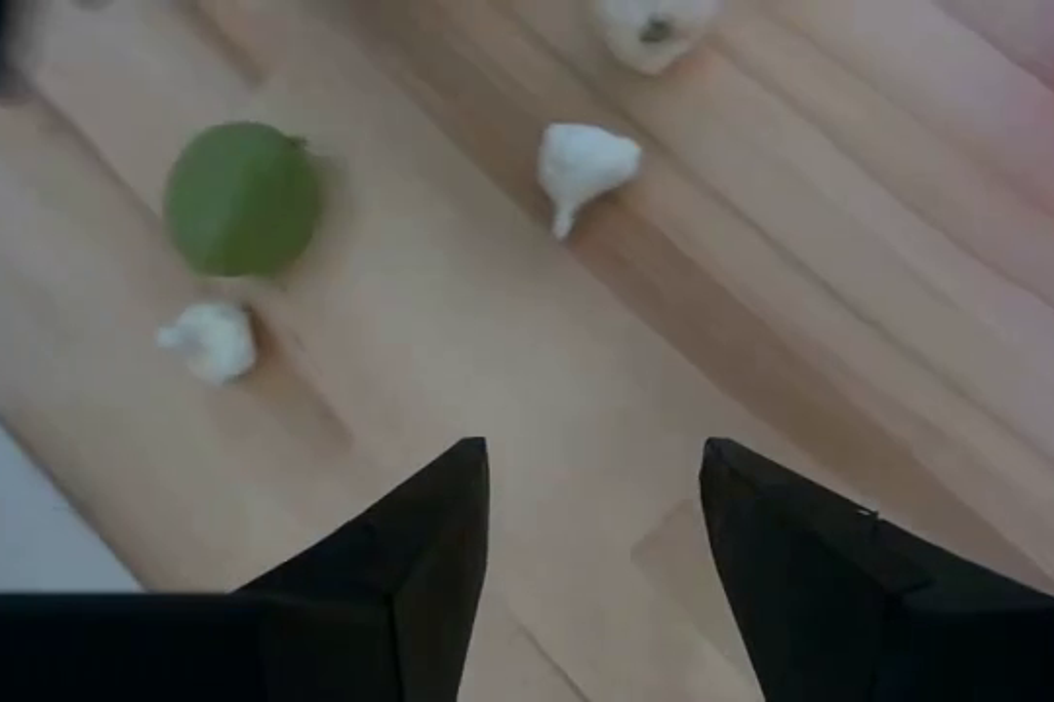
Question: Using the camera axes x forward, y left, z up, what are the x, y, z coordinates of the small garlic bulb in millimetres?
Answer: [243, 129, 7]

